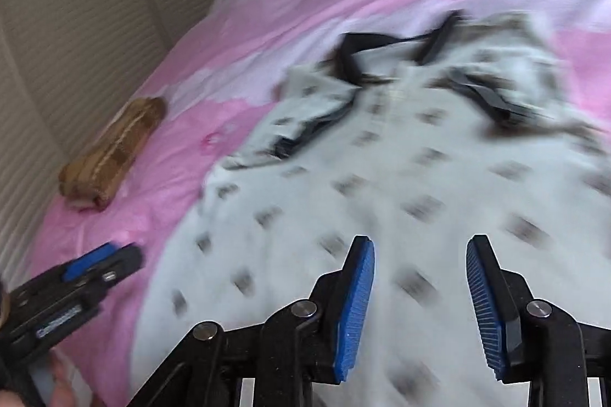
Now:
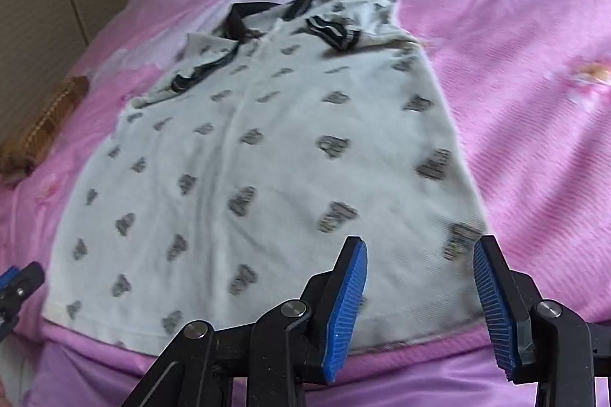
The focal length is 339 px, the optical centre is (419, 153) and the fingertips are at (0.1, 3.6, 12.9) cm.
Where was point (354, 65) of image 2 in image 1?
[529, 162]
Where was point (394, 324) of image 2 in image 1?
out of view
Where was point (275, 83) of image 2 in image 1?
[424, 178]
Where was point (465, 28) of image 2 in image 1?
out of view
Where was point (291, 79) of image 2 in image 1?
[446, 174]
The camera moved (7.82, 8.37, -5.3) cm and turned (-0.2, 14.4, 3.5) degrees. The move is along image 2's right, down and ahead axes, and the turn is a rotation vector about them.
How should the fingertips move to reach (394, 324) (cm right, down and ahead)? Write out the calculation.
Match in image 1: out of view, so can't triangulate
Depth by eye ~ 14.4 cm
Right of the camera ~ -1.2 cm
Down from the camera ~ 8.0 cm
Offset = (right, down, depth) - fingertips = (-1.2, 8.0, 14.4) - (0.1, 3.6, 12.9) = (-1.3, 4.4, 1.5) cm
Between the fingers? no
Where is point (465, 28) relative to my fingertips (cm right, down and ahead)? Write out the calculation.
Match in image 1: out of view, so can't triangulate
Depth by eye ~ 33.2 cm
Right of the camera ~ 4.7 cm
Down from the camera ~ -13.0 cm
Offset = (right, down, depth) - fingertips = (4.7, -13.0, 33.2) - (0.1, 3.6, 12.9) = (4.6, -16.6, 20.3) cm
Between the fingers? no
